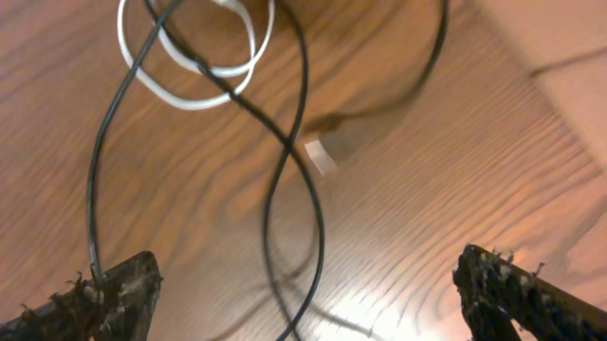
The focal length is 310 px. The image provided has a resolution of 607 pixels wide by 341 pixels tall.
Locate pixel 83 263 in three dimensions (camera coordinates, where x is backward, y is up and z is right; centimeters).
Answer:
(-26.5, -8.3, -18.8)

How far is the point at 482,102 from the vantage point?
0.842 ft

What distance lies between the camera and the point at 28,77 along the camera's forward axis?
0.257 m

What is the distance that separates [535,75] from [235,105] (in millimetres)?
252

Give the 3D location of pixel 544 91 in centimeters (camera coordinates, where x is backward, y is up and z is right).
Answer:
(-25.7, 6.5, 20.6)

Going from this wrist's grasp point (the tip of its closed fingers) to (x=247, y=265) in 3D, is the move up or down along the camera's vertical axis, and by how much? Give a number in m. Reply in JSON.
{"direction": "down", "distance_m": 0.048}

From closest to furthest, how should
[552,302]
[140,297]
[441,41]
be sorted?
[552,302], [140,297], [441,41]

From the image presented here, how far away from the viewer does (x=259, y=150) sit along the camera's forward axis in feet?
0.850

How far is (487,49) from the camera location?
254mm

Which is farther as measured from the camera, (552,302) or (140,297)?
(140,297)

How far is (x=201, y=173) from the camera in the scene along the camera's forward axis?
260 millimetres

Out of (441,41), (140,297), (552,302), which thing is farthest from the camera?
(441,41)

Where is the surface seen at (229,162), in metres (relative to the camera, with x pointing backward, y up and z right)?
(-0.260, 0.006, -0.060)

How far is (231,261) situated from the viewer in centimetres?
26.4

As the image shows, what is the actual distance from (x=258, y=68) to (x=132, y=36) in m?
0.109

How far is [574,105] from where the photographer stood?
247 millimetres

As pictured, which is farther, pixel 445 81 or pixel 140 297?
pixel 445 81

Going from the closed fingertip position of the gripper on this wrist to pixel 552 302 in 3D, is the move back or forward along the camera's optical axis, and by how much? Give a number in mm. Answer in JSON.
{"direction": "back", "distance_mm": 31}

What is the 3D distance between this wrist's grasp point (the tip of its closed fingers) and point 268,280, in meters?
0.183

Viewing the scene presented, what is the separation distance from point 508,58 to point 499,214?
0.132 metres

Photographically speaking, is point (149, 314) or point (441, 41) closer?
point (149, 314)

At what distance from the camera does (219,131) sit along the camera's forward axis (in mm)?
259

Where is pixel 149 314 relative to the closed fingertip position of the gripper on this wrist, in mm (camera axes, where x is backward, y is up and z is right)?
(6, -8, -44)

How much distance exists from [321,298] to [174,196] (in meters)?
0.155

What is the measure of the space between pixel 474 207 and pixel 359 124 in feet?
0.399

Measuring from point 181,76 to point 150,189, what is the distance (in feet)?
0.327

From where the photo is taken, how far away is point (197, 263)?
0.264 m
